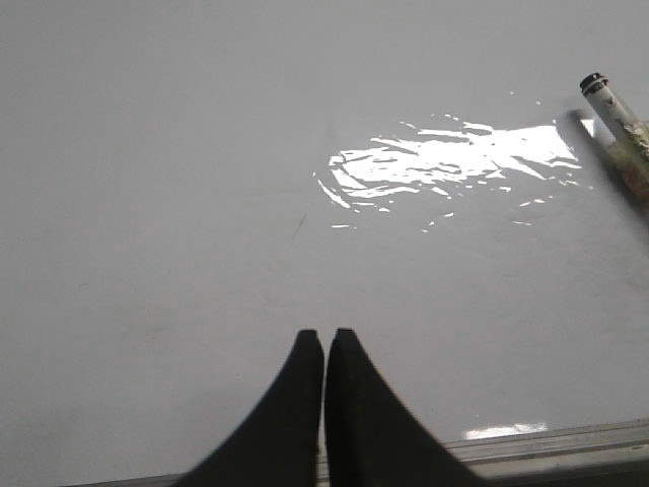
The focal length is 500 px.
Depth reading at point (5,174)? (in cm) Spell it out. Thirty-one centimetres.
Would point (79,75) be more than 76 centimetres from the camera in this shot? No.
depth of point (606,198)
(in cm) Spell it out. Thirty centimetres.
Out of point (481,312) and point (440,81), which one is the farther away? Point (440,81).
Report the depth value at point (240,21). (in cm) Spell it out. Thirty-six centimetres.
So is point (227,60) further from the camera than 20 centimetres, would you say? Yes.
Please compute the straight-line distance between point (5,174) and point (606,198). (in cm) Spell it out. Thirty-seven centimetres.
